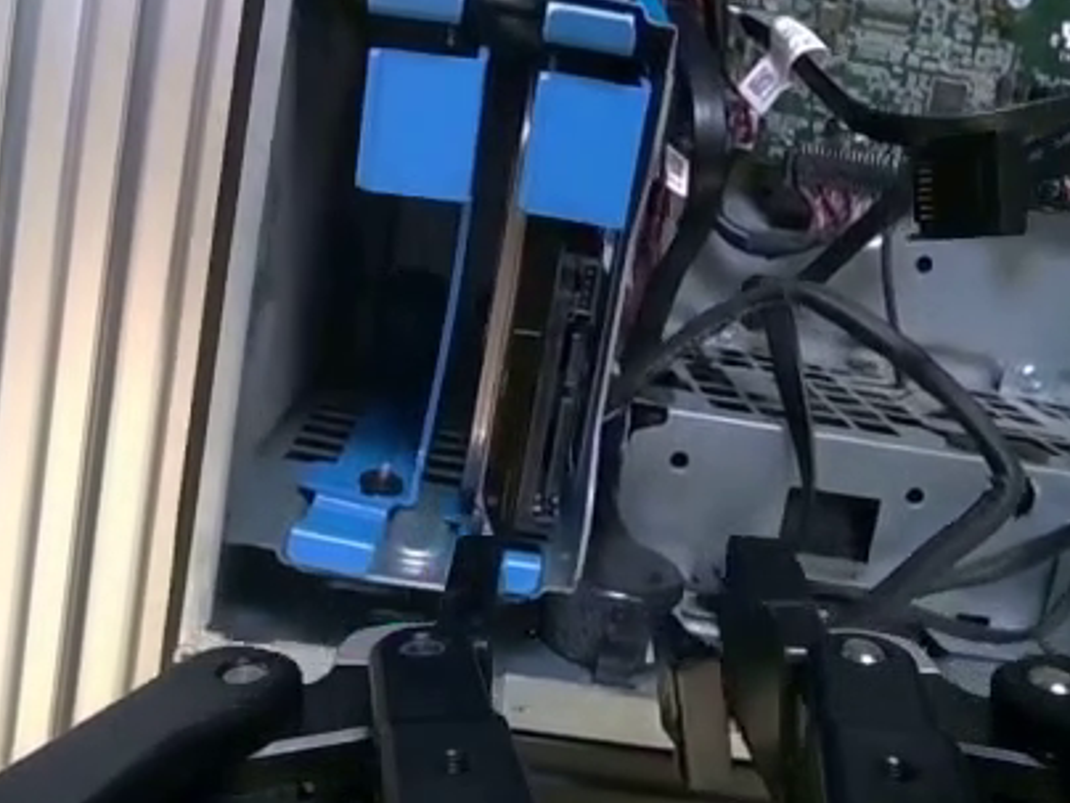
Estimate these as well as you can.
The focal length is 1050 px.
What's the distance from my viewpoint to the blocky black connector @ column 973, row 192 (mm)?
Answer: Approximately 135mm.
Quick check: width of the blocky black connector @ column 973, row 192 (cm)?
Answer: Somewhere near 1.5cm.
